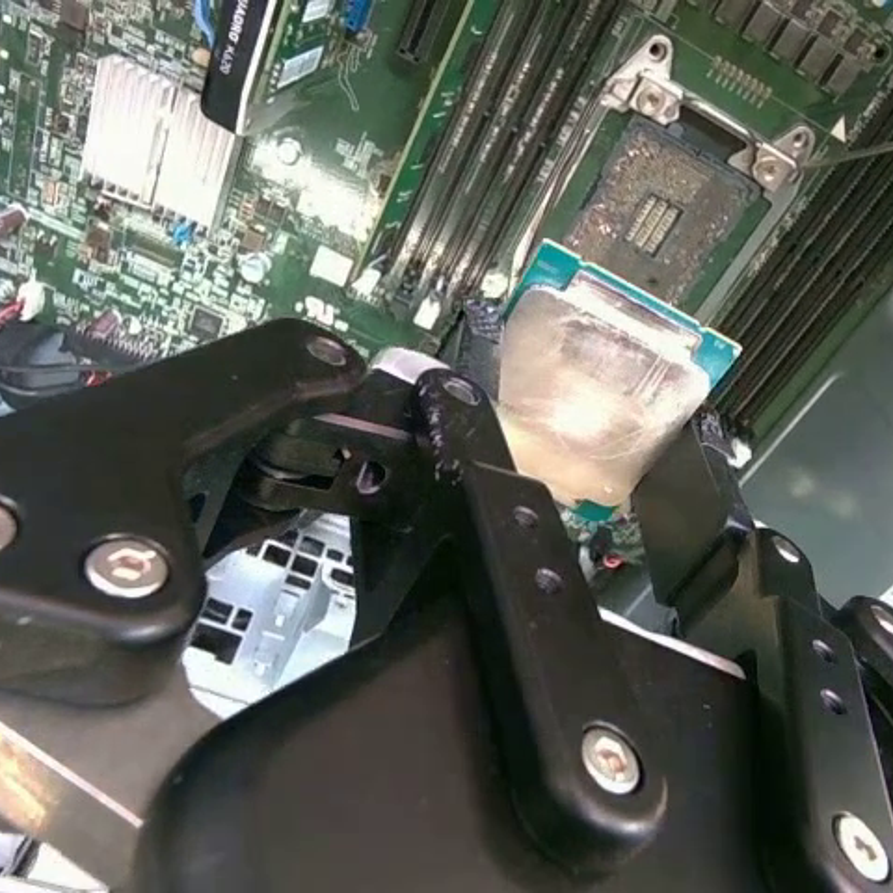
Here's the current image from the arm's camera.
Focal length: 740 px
1. Looking at the finned heatsink located at (155, 153), how wide is it?
46 mm.
2. Tell me the distance from the camera to the finned heatsink located at (155, 153).
239 mm.
